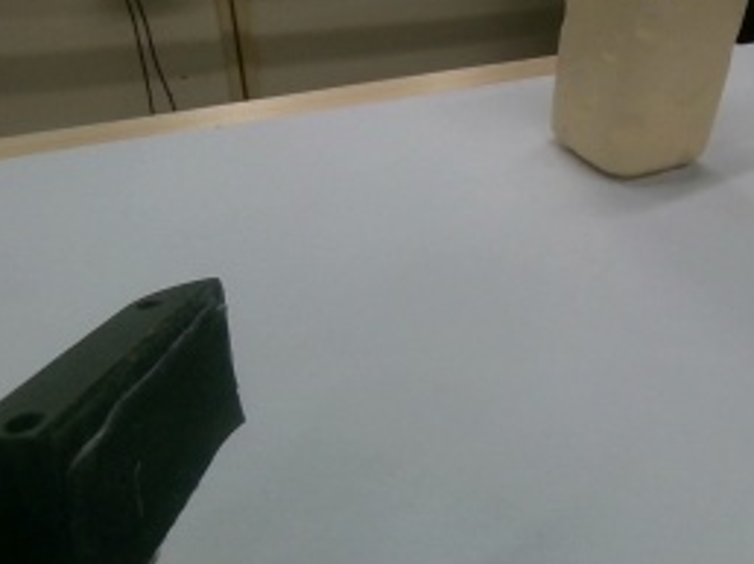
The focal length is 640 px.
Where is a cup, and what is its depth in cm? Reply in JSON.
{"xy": [641, 48], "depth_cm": 33.5}
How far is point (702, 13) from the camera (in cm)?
33.3
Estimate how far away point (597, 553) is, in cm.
18.7
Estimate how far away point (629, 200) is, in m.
0.365
